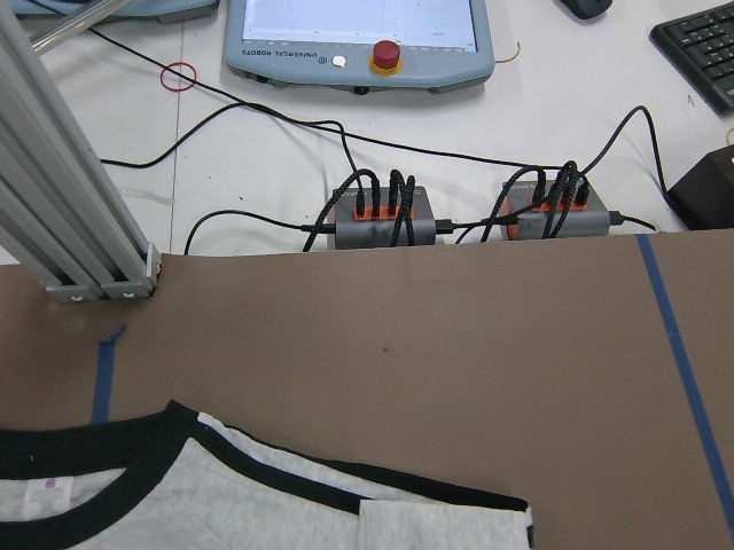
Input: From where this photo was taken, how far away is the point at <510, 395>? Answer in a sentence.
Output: The camera is separated from the point at <510, 395> by 39.3 centimetres.
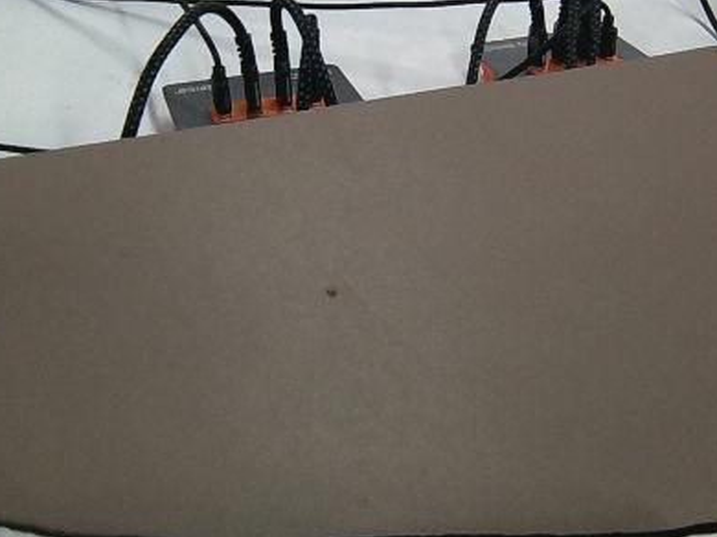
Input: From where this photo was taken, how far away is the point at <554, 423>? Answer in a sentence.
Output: The camera is separated from the point at <554, 423> by 25.6 centimetres.
